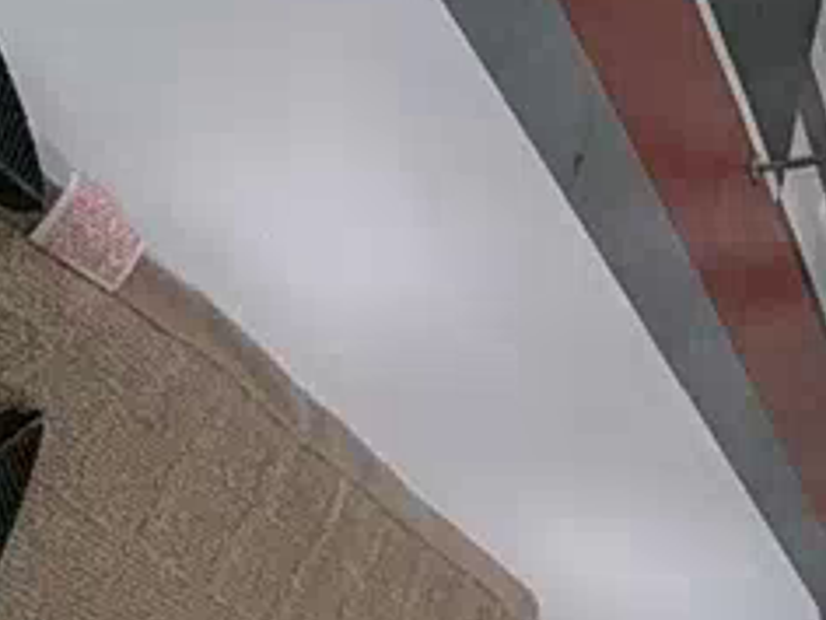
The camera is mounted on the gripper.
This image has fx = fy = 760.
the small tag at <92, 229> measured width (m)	0.026
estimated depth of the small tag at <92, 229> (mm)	202
